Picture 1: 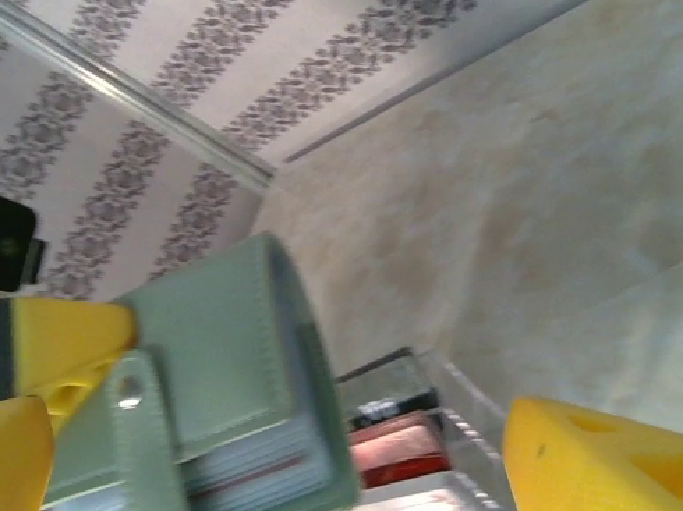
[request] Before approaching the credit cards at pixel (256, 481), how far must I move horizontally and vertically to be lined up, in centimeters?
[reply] left by 0.6, down by 5.9
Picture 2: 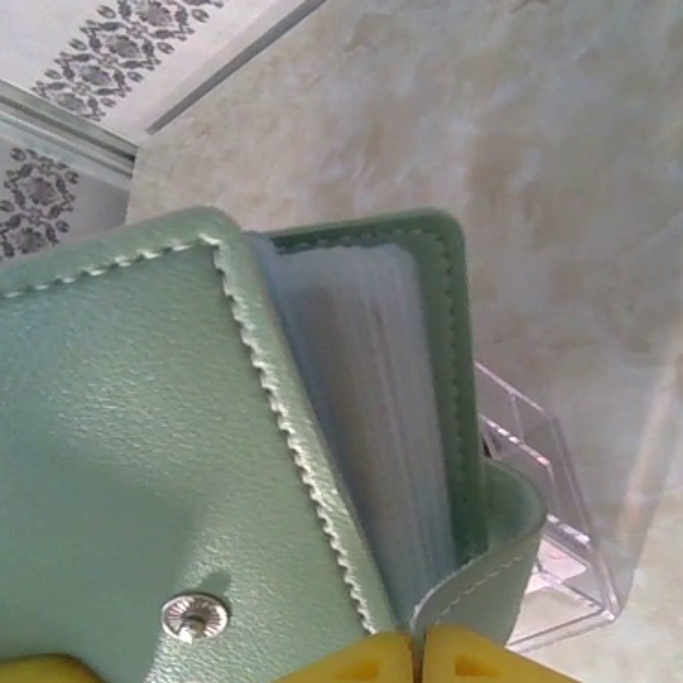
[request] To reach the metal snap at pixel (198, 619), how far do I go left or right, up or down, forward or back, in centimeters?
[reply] left by 2.8, up by 0.5, forward by 0.4
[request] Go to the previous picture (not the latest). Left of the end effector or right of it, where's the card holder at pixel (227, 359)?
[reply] left
